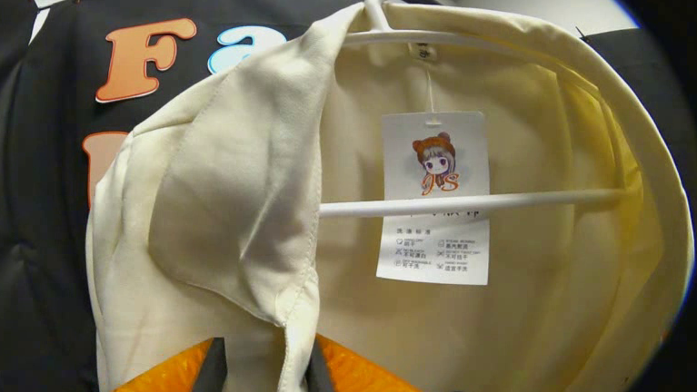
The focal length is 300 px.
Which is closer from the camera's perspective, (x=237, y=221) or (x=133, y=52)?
(x=237, y=221)

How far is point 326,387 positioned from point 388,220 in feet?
0.300

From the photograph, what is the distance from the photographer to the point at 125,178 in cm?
12.8

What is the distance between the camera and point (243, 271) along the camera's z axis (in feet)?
0.375

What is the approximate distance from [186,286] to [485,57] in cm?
21.9

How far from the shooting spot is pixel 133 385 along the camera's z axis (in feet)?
0.200

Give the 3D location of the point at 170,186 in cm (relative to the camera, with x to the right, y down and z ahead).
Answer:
(-8.1, -0.6, 11.5)

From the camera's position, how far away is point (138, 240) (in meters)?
0.122

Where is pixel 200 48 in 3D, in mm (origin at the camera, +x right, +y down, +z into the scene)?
(-392, -505, 667)

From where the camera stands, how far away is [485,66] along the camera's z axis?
0.453 ft

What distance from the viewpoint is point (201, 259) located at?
12.3 cm

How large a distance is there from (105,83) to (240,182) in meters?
0.821

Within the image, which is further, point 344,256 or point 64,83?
point 64,83

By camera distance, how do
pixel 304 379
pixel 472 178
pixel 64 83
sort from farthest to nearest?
1. pixel 64 83
2. pixel 472 178
3. pixel 304 379

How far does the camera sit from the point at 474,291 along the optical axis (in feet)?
0.447

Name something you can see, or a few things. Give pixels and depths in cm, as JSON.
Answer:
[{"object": "cream shirt", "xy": [220, 184], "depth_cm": 11.3}]

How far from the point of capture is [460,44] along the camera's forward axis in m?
0.136

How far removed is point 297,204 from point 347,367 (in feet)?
0.257
